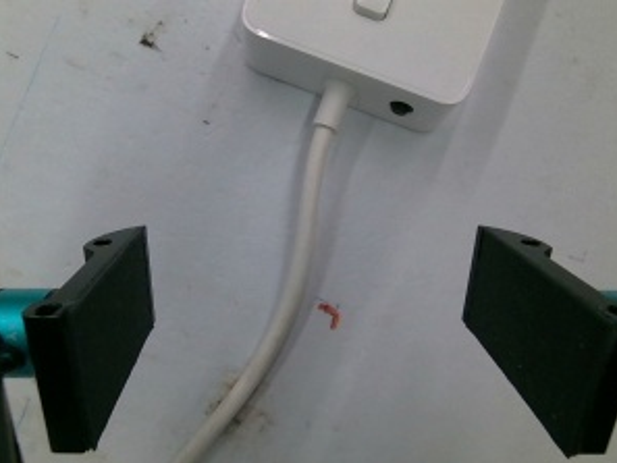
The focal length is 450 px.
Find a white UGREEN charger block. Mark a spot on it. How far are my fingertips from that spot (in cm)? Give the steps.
Where the fingertips would meet: at (311, 274), depth ~ 11.2 cm
White UGREEN charger block: at (404, 46), depth ~ 15.8 cm
Forward = object depth - fingertip depth = 15.8 - 11.2 = 4.6 cm
Right of the fingertips ~ 3.7 cm
Down from the fingertips ~ -7.8 cm
Total distance = sqrt(forward**2 + right**2 + down**2) = sqrt(4.6**2 + 3.7**2 + (-7.8)**2) = 9.8 cm
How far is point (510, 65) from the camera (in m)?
0.186
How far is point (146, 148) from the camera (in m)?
0.186
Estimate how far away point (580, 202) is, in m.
0.181
